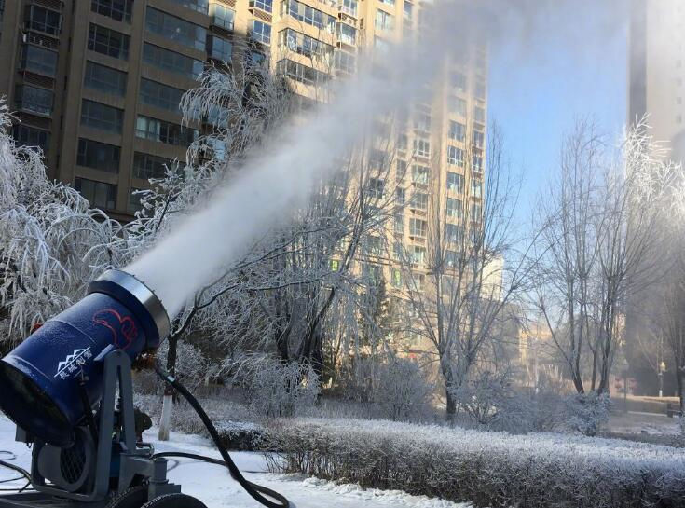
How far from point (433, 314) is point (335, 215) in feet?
16.0

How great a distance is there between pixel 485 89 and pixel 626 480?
7.61 metres

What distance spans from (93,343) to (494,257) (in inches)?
690

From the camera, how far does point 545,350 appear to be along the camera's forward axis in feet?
96.1

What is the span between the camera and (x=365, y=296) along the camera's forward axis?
18938 millimetres

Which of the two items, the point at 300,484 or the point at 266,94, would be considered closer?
the point at 300,484

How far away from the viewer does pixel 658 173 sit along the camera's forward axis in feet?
77.4

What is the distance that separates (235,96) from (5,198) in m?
6.15

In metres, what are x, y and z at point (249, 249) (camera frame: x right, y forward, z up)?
(-1.69, 13.30, 0.08)

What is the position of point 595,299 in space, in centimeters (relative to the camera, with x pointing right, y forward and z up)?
(800, 2320, -145)

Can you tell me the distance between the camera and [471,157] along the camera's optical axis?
2178 centimetres

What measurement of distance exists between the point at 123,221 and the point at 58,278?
2701cm

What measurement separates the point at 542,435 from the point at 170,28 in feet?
133

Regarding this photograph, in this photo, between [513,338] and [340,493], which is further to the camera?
[513,338]

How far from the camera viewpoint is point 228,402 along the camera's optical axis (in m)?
18.2

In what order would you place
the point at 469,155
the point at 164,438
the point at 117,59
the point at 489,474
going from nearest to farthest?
the point at 489,474 < the point at 164,438 < the point at 469,155 < the point at 117,59

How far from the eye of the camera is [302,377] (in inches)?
653

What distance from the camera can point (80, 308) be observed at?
4793 millimetres

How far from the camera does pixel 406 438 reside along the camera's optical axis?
8797 millimetres

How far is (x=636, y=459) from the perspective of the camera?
775 cm

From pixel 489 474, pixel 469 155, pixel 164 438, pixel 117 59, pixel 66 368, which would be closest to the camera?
pixel 66 368

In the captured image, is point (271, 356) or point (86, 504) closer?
point (86, 504)

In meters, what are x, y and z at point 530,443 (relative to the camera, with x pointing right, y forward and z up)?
(2.28, 8.87, -2.29)
